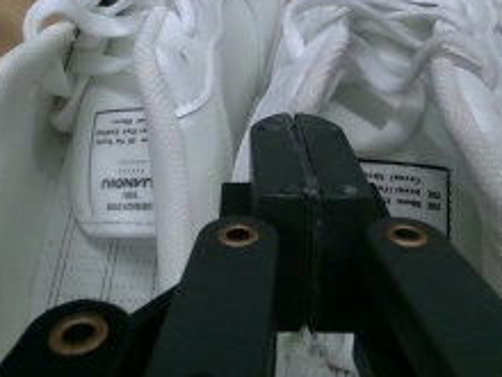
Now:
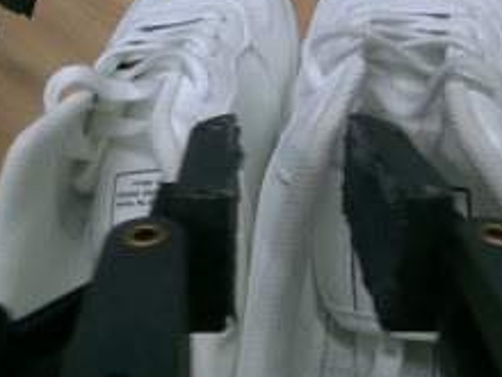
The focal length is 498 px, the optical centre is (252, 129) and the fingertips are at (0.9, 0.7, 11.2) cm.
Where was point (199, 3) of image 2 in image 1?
out of view
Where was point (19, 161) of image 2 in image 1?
out of view
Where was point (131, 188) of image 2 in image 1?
[110, 126]
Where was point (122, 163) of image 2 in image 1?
[102, 101]
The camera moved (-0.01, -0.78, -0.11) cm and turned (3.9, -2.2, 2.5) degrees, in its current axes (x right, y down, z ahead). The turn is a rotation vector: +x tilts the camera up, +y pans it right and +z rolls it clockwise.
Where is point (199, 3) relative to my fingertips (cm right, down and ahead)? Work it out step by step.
In image 1: out of view, so can't triangulate
Estimated depth: about 21.6 cm
Right of the camera = (x - centre x) * depth / focal length = (199 - 252) * 21.6 / 498 = -2.3 cm
Down from the camera = (y - centre y) * depth / focal length = (3 - 129) * 21.6 / 498 = -5.5 cm
Offset = (right, down, depth) - fingertips = (-2.3, -5.5, 21.6) - (0.9, 0.7, 11.2) = (-3.2, -6.2, 10.4) cm
Between the fingers? no
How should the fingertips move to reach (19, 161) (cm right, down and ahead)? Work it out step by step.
In image 1: out of view, so can't triangulate
Estimated depth: about 13.4 cm
Right of the camera = (x - centre x) * depth / focal length = (19 - 252) * 13.4 / 498 = -6.3 cm
Down from the camera = (y - centre y) * depth / focal length = (161 - 129) * 13.4 / 498 = 0.9 cm
Offset = (right, down, depth) - fingertips = (-6.3, 0.9, 13.4) - (0.9, 0.7, 11.2) = (-7.2, 0.2, 2.2) cm
Between the fingers? no
